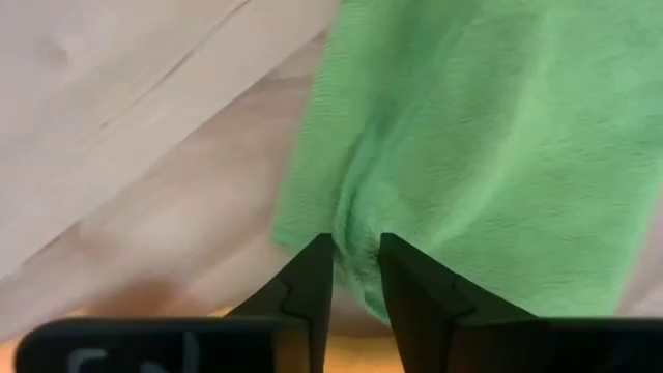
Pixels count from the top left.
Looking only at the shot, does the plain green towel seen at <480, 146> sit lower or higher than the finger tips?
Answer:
Higher.
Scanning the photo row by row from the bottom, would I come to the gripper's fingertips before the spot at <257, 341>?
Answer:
No.
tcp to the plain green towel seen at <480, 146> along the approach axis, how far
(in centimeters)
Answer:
~3.4 cm.
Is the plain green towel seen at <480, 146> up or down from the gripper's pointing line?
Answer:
Up.
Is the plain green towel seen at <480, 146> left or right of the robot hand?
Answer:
Right.
